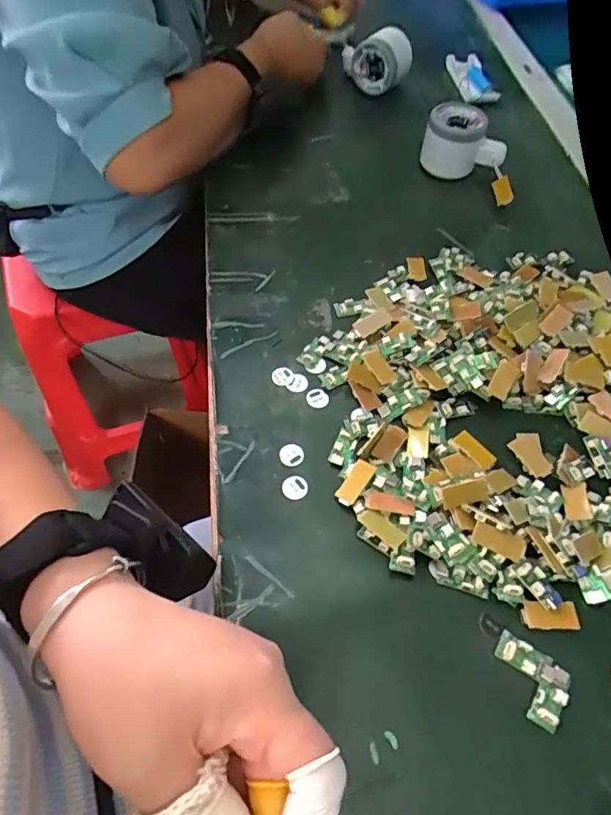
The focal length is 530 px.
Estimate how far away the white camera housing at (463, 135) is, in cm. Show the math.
Endpoints: (420, 148), (507, 148)
Real size ≈ 9.6 cm
Apparent size = 507 − 420 = 87 px
Distance from the camera = focal length × real size / apparent size = 530 × 9.6 / 87 = 58.5 cm
